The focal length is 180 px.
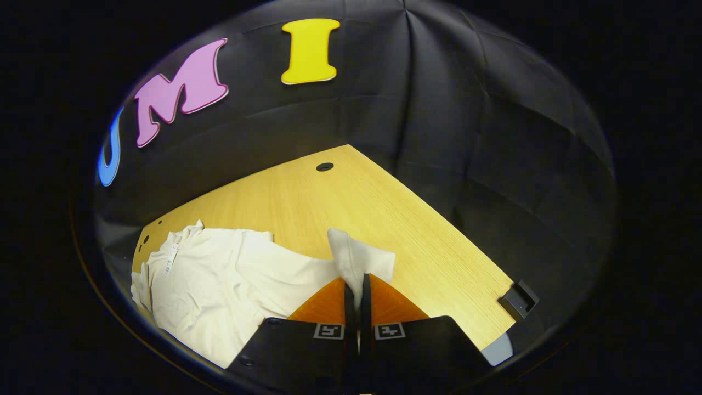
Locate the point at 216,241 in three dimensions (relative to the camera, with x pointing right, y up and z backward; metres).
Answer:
(-0.291, -0.097, -0.287)

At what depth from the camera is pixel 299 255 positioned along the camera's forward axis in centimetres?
24.4

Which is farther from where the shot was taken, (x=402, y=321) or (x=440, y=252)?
(x=440, y=252)

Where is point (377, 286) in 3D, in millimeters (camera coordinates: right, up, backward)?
(19, -71, -115)

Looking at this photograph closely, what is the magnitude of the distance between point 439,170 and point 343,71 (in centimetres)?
52.8

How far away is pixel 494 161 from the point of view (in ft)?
1.420

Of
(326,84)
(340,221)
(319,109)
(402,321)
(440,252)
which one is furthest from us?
(319,109)

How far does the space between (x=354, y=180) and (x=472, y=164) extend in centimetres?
44.9

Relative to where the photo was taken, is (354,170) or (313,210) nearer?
(313,210)

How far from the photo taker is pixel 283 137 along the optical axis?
1.642ft

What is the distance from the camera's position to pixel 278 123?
0.452 m

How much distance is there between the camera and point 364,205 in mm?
331

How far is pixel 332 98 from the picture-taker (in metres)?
0.466

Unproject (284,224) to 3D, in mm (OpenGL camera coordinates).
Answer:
(-129, -49, -318)

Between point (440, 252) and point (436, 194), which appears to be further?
point (436, 194)

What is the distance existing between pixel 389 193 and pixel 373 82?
461mm

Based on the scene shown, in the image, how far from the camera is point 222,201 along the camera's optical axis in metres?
0.430

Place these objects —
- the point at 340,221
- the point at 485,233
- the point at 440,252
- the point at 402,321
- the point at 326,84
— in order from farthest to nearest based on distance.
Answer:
the point at 485,233 → the point at 326,84 → the point at 340,221 → the point at 440,252 → the point at 402,321

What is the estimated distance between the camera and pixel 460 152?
51.5cm

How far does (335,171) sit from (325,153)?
0.160m

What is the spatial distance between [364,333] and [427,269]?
177mm

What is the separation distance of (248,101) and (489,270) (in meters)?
0.675

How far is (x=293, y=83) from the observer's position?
1.222 ft
